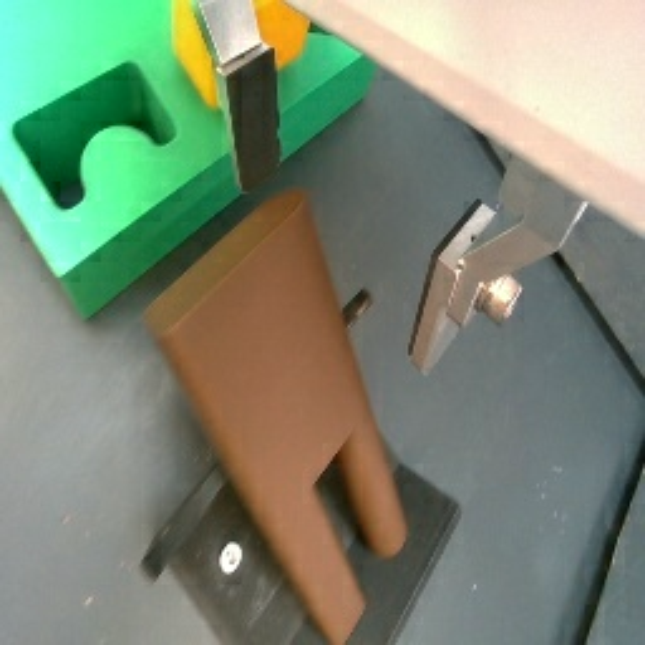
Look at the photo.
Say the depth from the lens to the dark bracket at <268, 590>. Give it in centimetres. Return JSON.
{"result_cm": 20.0}
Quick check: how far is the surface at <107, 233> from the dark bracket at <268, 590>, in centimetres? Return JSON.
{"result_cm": 15.1}
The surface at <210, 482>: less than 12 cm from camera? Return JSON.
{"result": false}
